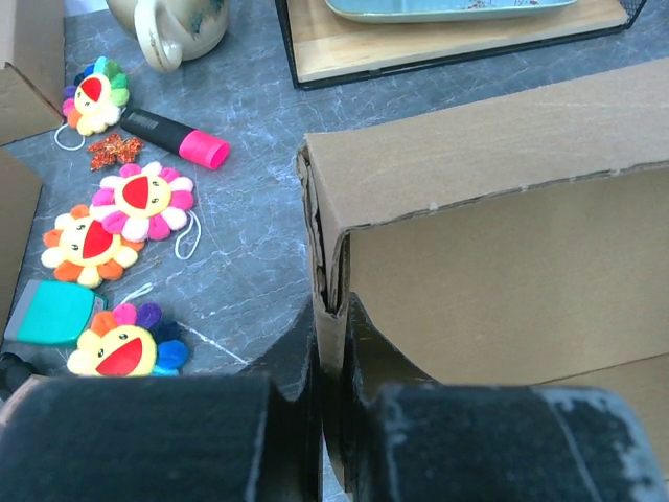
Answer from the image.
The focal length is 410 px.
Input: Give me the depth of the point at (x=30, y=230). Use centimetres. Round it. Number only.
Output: 32
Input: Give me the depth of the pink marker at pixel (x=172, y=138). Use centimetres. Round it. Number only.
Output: 33
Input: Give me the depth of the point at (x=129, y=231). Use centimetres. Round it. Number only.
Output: 29
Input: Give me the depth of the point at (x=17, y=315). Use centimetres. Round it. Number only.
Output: 27
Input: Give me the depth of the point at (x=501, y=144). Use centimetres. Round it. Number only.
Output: 9
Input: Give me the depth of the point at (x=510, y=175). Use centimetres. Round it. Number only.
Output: 8
